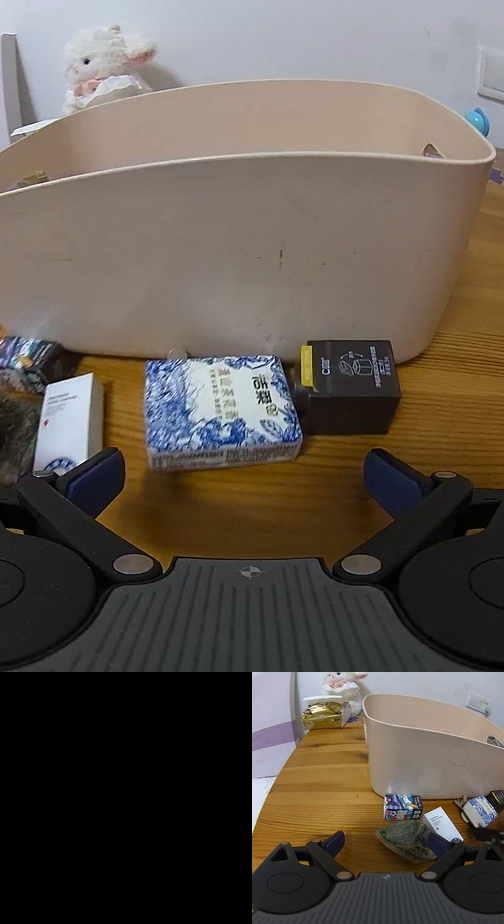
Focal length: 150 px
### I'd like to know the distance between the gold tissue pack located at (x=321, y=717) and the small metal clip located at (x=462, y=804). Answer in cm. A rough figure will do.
41

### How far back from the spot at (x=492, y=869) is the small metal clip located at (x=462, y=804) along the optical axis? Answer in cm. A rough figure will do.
15

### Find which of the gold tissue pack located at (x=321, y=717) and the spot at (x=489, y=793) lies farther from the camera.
gold tissue pack located at (x=321, y=717)

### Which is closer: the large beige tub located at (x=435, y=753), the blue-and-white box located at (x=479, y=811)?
large beige tub

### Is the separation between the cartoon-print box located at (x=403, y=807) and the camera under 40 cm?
Yep

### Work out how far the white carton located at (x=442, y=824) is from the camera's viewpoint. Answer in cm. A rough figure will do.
17

